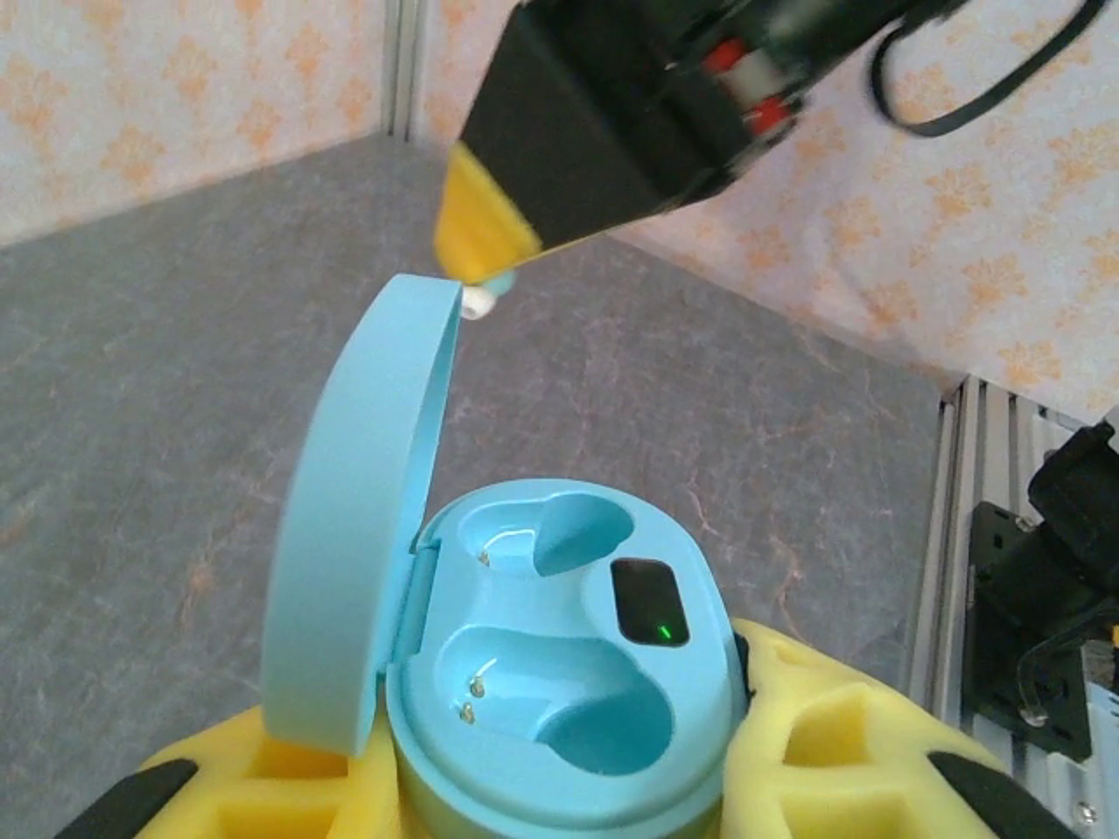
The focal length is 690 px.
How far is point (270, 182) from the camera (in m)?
0.692
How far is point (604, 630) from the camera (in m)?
0.078
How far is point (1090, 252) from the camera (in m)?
0.610
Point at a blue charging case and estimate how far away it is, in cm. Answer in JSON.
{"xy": [537, 637], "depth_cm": 7.8}
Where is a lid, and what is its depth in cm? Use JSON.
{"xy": [355, 507], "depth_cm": 5.7}
